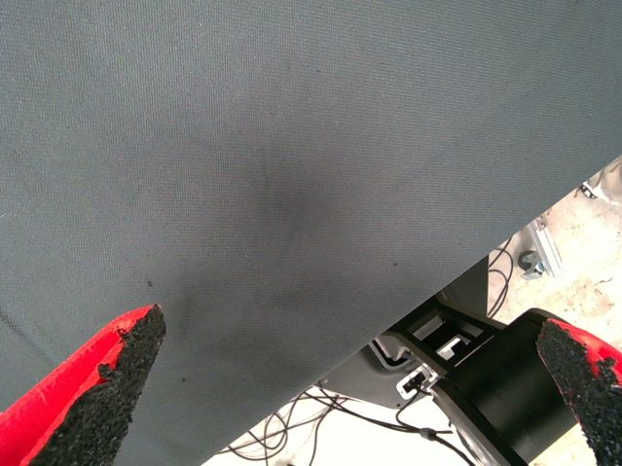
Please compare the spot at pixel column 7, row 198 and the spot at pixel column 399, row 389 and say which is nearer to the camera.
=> The spot at pixel column 7, row 198
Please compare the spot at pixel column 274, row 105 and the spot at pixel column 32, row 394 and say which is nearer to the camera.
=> The spot at pixel column 32, row 394
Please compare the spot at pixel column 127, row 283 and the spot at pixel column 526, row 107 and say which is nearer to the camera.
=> The spot at pixel column 127, row 283
